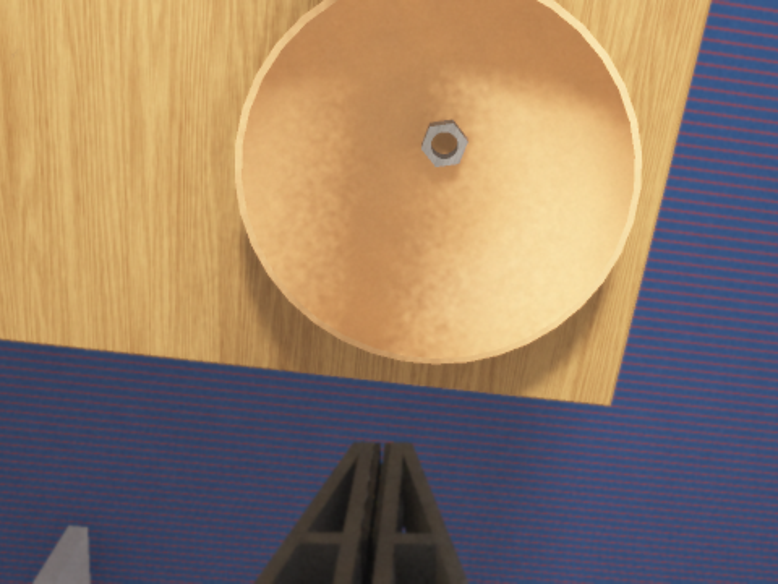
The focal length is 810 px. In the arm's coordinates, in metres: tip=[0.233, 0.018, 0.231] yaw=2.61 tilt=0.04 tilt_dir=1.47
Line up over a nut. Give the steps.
Nut: at (438, 156)
Where the gripper would land: (412, 153)
Gap right in the picture ≈ 0.013 m
Gap up in the picture ≈ 0.000 m
Picture right, in the arm's axes = (cos(yaw), sin(yaw)) = (cos(2.61), sin(2.61)) = (-0.862, 0.507)
Picture up, in the arm's axes = (-sin(yaw), cos(yaw)) = (-0.507, -0.862)
Move = gap right × picture right + gap up × picture up = 0.013 × (-0.862, 0.507) + 0.000 × (-0.507, -0.862) = (-0.011, 0.007) m
Goal = tip + move = (0.233, 0.018) + (-0.011, 0.007) = (0.222, 0.025) m
Length of the move = √((-0.011)² + 0.007²) = 0.013 m
Already lined up (within 0.02 m)? 0.013 < 0.02, so yes
